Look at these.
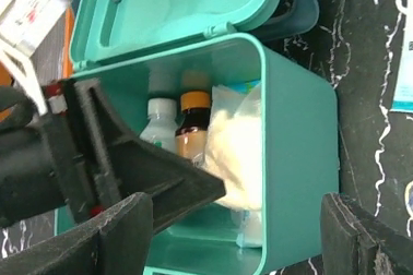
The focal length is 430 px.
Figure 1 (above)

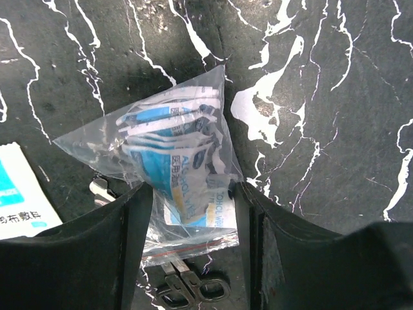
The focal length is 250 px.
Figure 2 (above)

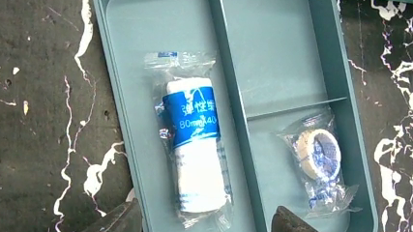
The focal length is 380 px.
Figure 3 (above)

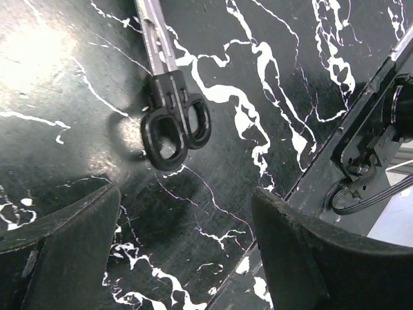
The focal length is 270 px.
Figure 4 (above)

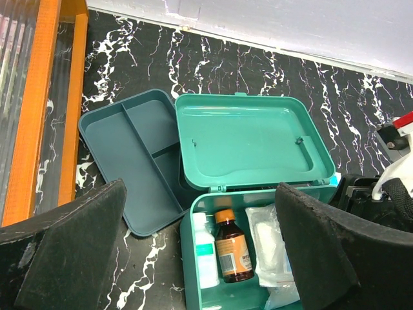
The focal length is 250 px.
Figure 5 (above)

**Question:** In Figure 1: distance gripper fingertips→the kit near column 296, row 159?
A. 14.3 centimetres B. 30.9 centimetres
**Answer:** A. 14.3 centimetres

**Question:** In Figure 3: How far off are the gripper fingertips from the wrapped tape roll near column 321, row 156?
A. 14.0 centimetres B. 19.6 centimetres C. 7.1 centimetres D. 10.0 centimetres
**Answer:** A. 14.0 centimetres

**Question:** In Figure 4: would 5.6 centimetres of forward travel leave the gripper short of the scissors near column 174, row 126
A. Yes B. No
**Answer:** B. No

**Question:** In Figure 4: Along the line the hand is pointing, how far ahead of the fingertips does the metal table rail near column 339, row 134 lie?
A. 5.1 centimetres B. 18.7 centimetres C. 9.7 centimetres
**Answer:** C. 9.7 centimetres

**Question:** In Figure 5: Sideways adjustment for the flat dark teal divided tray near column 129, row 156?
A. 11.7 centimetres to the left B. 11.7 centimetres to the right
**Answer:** A. 11.7 centimetres to the left

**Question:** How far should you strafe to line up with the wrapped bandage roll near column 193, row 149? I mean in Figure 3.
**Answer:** 0.8 centimetres to the left

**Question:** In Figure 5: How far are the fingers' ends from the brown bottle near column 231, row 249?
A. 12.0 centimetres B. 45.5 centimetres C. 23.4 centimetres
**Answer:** C. 23.4 centimetres

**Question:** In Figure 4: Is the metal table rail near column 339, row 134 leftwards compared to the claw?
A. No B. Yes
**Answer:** A. No

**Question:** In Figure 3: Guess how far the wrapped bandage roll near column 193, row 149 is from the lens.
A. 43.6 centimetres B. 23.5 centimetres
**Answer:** B. 23.5 centimetres

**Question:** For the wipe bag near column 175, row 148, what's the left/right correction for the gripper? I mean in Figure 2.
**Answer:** 0.7 centimetres to the left

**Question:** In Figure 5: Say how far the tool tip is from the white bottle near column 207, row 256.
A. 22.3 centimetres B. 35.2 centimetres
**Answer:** A. 22.3 centimetres

